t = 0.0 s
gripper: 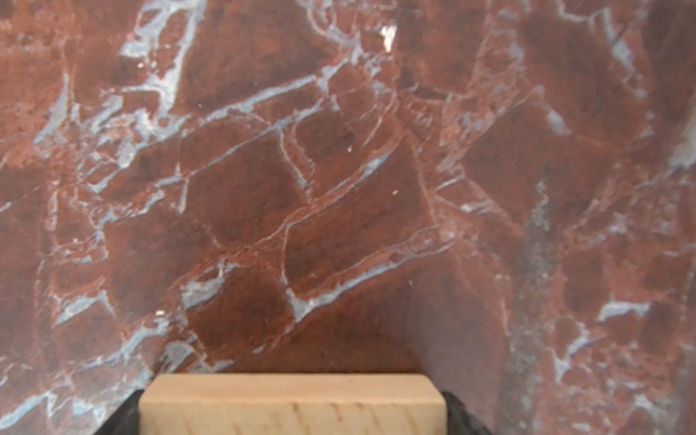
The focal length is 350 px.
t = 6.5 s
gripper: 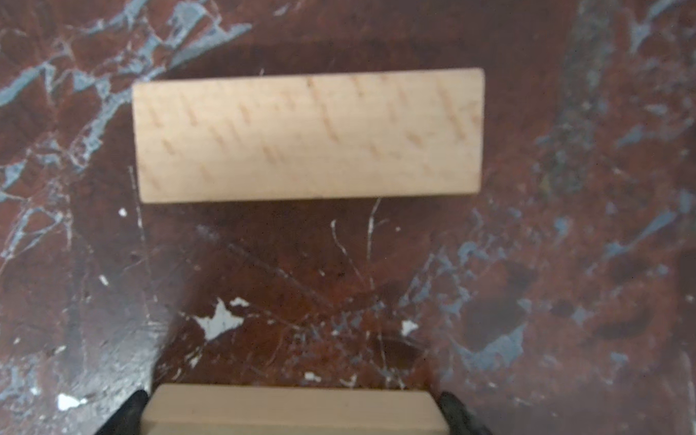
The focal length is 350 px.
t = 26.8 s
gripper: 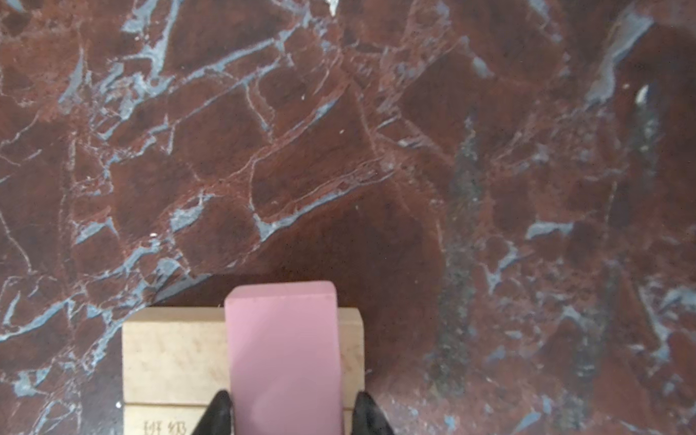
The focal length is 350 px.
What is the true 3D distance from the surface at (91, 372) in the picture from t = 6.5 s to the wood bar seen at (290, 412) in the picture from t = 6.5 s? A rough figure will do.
roughly 0.06 metres

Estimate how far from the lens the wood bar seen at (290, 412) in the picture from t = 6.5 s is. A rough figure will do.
roughly 0.09 metres

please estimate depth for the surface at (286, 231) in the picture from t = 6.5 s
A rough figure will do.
roughly 0.09 metres

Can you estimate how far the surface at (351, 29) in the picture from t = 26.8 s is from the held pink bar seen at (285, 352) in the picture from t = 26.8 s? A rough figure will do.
roughly 0.10 metres

